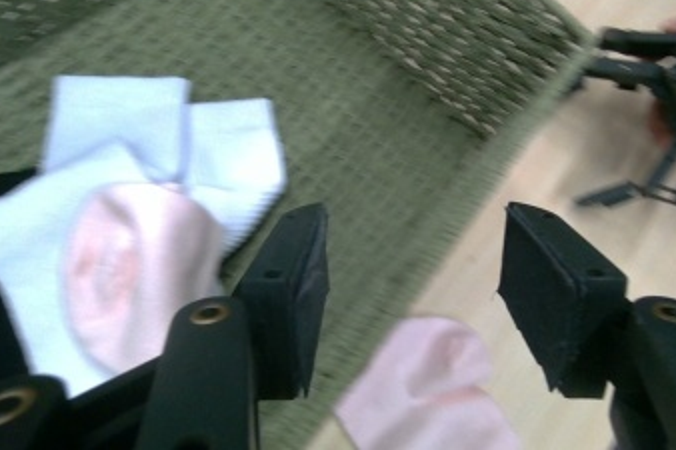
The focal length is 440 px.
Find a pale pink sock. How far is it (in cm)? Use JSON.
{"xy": [143, 257], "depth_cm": 18.0}
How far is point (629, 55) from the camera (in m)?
0.32
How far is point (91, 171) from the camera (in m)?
0.21
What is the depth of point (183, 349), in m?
0.06
